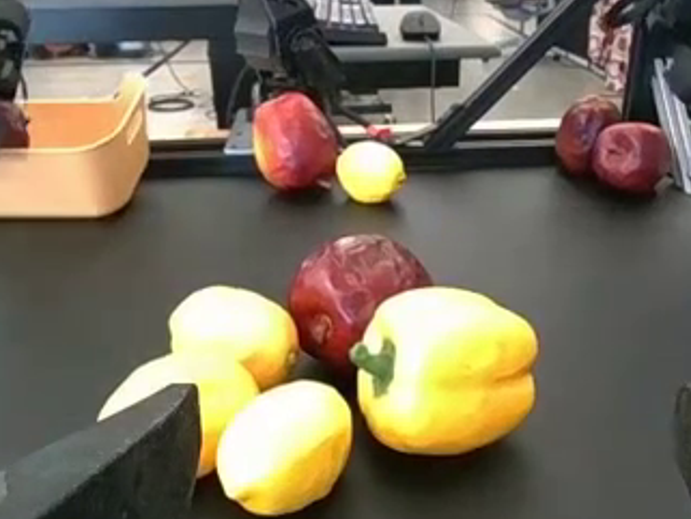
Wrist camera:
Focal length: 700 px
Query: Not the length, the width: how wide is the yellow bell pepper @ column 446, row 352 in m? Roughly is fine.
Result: 0.08
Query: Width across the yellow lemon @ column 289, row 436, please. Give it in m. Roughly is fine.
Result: 0.06
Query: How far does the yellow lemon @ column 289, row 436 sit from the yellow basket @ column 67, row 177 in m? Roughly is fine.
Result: 0.38
